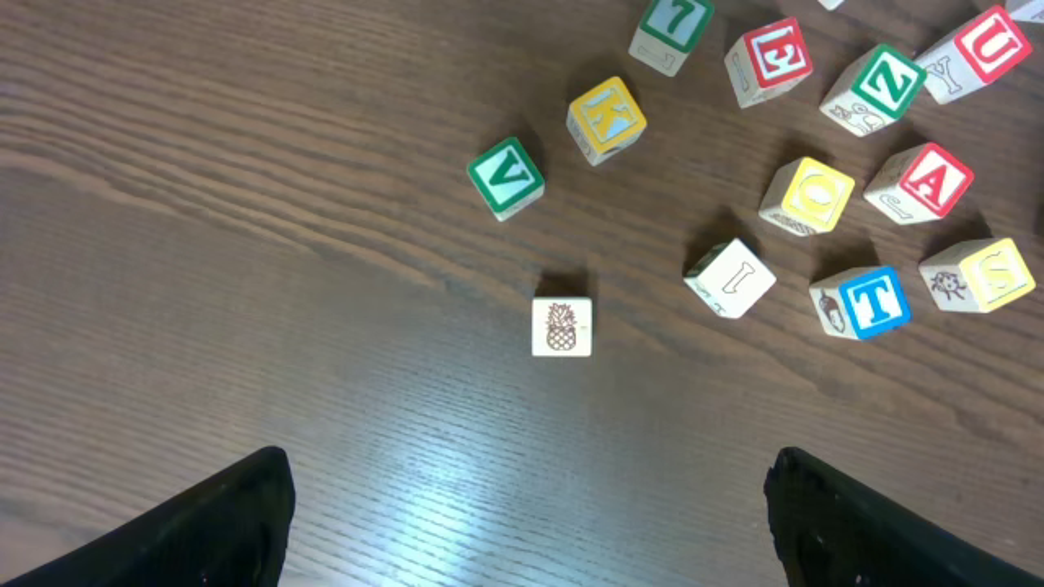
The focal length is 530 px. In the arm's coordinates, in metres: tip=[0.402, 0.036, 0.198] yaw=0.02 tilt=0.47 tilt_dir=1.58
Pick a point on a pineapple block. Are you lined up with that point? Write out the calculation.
Pineapple block: at (563, 315)
Spot straight below the gripper: (522, 359)
Offset right in the picture ~ 0.021 m
Offset up in the picture ~ 0.027 m
Picture right, in the arm's axes = (cos(yaw), sin(yaw)) = (cos(0.02), sin(0.02)) = (1.000, 0.020)
Picture up, in the arm's axes = (-sin(yaw), cos(yaw)) = (-0.020, 1.000)
Move = offset right * picture right + offset up * picture up = 0.021 * (1.000, 0.020) + 0.027 * (-0.020, 1.000) = (0.020, 0.027) m
Goal = tip + move = (0.402, 0.036) + (0.020, 0.027) = (0.422, 0.063) m
Length of the move = sqrt(0.020**2 + 0.027**2) = 0.034 m
Lined up (within 0.02 m)? 0.034 >= 0.02, so no
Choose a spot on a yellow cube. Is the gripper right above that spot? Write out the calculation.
Yellow cube: at (976, 276)
Spot straight below the gripper: (522, 359)
Offset right in the picture ~ 0.231 m
Offset up in the picture ~ 0.047 m
Picture right, in the arm's axes = (cos(yaw), sin(yaw)) = (cos(0.02), sin(0.02)) = (1.000, 0.020)
Picture up, in the arm's axes = (-sin(yaw), cos(yaw)) = (-0.020, 1.000)
Move = offset right * picture right + offset up * picture up = 0.231 * (1.000, 0.020) + 0.047 * (-0.020, 1.000) = (0.230, 0.052) m
Goal = tip + move = (0.402, 0.036) + (0.230, 0.052) = (0.632, 0.088) m
Length of the move = sqrt(0.230**2 + 0.052**2) = 0.236 m
Lined up (within 0.02 m)? 0.236 >= 0.02, so no
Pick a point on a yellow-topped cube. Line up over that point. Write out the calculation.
Yellow-topped cube: at (607, 119)
Spot straight below the gripper: (522, 359)
Offset right in the picture ~ 0.043 m
Offset up in the picture ~ 0.126 m
Picture right, in the arm's axes = (cos(yaw), sin(yaw)) = (cos(0.02), sin(0.02)) = (1.000, 0.020)
Picture up, in the arm's axes = (-sin(yaw), cos(yaw)) = (-0.020, 1.000)
Move = offset right * picture right + offset up * picture up = 0.043 * (1.000, 0.020) + 0.126 * (-0.020, 1.000) = (0.040, 0.127) m
Goal = tip + move = (0.402, 0.036) + (0.040, 0.127) = (0.442, 0.163) m
Length of the move = sqrt(0.040**2 + 0.127**2) = 0.133 m
Lined up before moving (within 0.02 m)? 0.133 >= 0.02, so no
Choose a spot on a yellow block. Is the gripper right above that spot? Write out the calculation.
Yellow block: at (821, 186)
Spot straight below the gripper: (522, 359)
Offset right in the picture ~ 0.152 m
Offset up in the picture ~ 0.093 m
Picture right, in the arm's axes = (cos(yaw), sin(yaw)) = (cos(0.02), sin(0.02)) = (1.000, 0.020)
Picture up, in the arm's axes = (-sin(yaw), cos(yaw)) = (-0.020, 1.000)
Move = offset right * picture right + offset up * picture up = 0.152 * (1.000, 0.020) + 0.093 * (-0.020, 1.000) = (0.150, 0.096) m
Goal = tip + move = (0.402, 0.036) + (0.150, 0.096) = (0.552, 0.132) m
Length of the move = sqrt(0.150**2 + 0.096**2) = 0.178 m
Lined up (within 0.02 m)? 0.178 >= 0.02, so no
